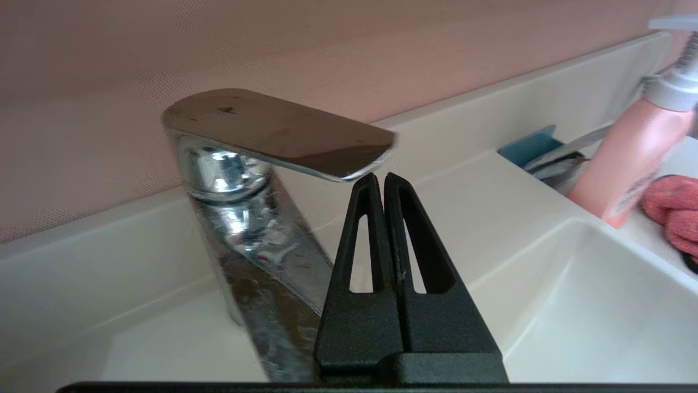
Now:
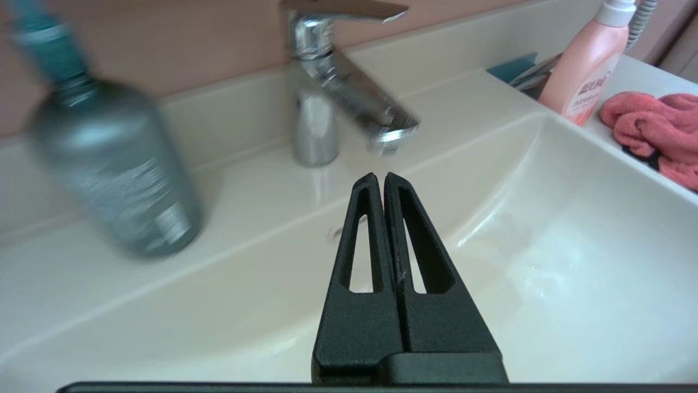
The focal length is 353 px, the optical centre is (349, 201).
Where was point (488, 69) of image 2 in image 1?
[499, 149]
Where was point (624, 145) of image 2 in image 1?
[683, 252]
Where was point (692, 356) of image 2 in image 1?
out of view
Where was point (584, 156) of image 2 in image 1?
[646, 286]
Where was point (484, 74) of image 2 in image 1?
[494, 157]
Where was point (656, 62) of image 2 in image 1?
hidden
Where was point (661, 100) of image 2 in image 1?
out of view
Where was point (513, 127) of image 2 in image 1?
[542, 243]
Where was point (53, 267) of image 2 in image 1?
out of view
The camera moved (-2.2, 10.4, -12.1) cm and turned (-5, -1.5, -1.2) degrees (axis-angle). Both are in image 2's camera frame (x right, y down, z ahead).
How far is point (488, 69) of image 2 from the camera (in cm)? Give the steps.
In image 1: (499, 149)
Lens distortion: small
With the camera's turn undone = (499, 149) rotated by (5, 1.5, 1.2) degrees = (514, 120)
Shift in y = 120 - 69 = 51 px
Pixels from centre = 120 - 201 = -81 px
Depth = (focal length * move down - pixels from centre * move ahead) / shift = (353 * 10.4 - (-81) * (-12.1)) / 51 = (3671.2 - 980.1) / 51 = 2691.1 / 51 = 52.8 cm
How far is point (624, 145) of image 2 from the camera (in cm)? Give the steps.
In image 1: (683, 252)
Lens distortion: small
With the camera's turn undone = (683, 252) rotated by (5, 1.5, 1.2) degrees = (697, 229)
Shift in y = 229 - 145 = 84 px
Pixels from centre = 229 - 201 = 28 px
Depth = (focal length * move down - pixels from centre * move ahead) / shift = (353 * 10.4 - 28 * (-12.1)) / 84 = (3671.2 - (-338.8)) / 84 = 4010 / 84 = 47.7 cm
